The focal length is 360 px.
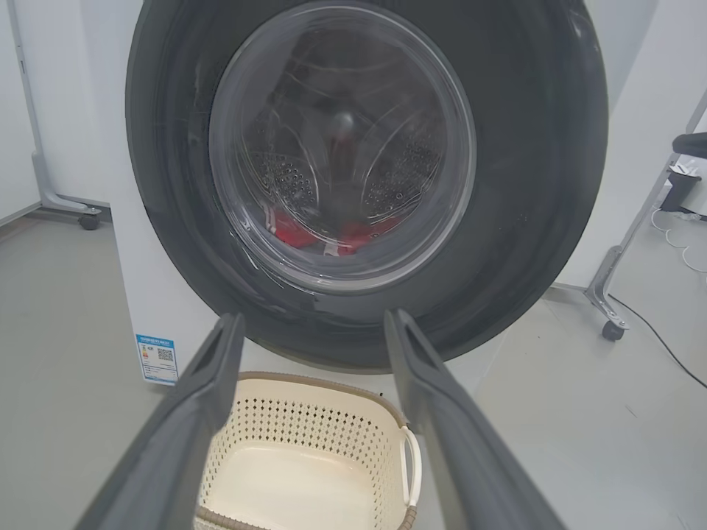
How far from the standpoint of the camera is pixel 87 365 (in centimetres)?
61.5

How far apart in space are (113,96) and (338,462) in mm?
594

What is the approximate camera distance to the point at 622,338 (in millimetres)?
1121

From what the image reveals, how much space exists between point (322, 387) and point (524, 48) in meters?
0.465

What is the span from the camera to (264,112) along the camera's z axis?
0.432 metres

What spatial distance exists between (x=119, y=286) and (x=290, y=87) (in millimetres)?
710

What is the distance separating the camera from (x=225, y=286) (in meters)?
0.456

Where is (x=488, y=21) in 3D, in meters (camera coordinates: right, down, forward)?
(0.120, -0.218, 0.344)

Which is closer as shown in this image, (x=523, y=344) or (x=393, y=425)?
(x=393, y=425)

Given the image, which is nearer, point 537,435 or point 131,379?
point 131,379

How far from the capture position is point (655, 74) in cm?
91.1

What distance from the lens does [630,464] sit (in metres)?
0.702

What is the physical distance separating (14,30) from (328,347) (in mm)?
1127

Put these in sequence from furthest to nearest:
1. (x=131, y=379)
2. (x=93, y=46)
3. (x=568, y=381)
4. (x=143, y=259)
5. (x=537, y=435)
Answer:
(x=568, y=381) > (x=537, y=435) > (x=131, y=379) > (x=143, y=259) > (x=93, y=46)

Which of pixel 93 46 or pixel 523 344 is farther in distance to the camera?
pixel 523 344

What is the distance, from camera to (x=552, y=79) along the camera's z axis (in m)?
0.346

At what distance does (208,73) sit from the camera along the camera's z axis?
383 mm

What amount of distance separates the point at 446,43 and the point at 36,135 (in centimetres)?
115.8

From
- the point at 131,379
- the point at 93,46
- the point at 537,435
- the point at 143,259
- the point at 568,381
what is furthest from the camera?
the point at 568,381

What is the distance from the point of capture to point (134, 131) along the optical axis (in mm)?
381

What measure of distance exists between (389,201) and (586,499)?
0.595 meters

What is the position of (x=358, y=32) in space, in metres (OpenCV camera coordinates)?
(0.004, -0.241, 0.385)

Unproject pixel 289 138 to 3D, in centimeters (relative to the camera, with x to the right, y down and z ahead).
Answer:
(-8.1, -15.8, 45.4)
